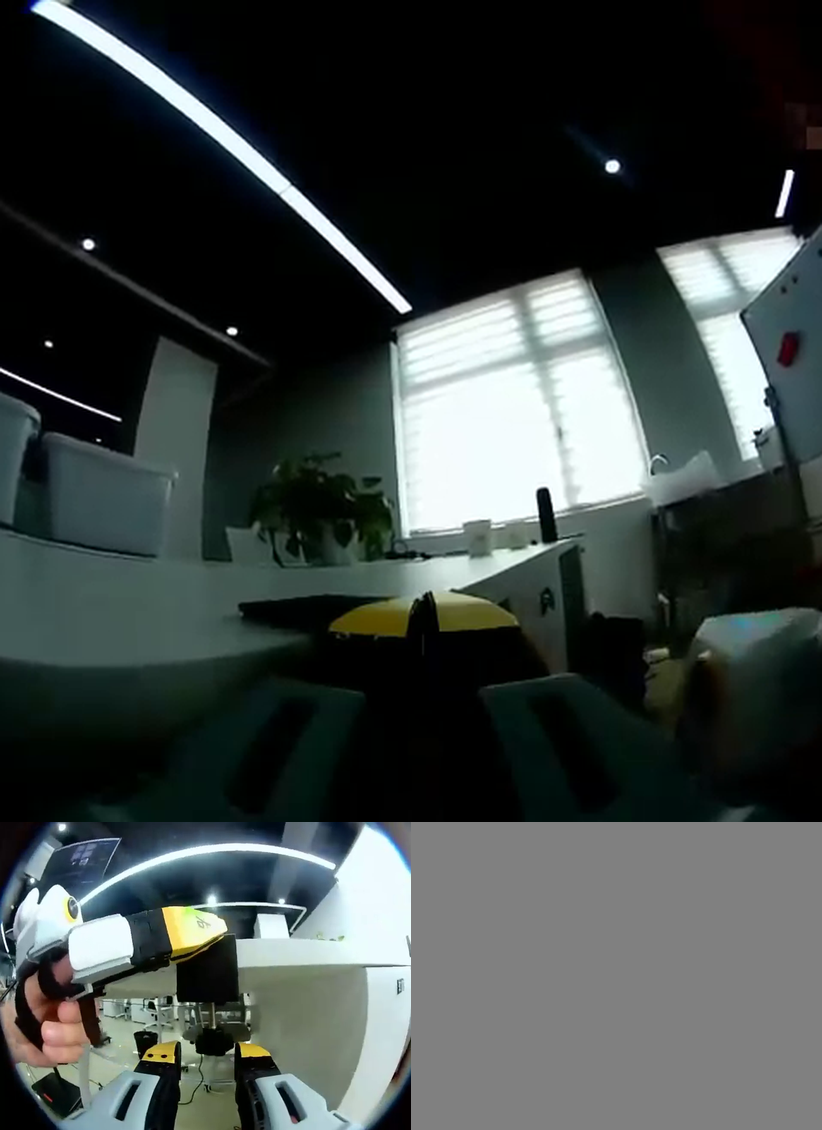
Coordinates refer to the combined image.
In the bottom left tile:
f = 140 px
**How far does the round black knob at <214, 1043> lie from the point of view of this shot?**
10.7 centimetres

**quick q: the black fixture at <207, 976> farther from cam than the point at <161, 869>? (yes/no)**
no

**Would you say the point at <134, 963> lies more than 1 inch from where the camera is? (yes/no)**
yes

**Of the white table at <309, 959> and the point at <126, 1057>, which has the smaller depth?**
the white table at <309, 959>

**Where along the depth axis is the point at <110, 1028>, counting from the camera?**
208.8 centimetres

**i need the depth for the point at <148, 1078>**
5.3 centimetres

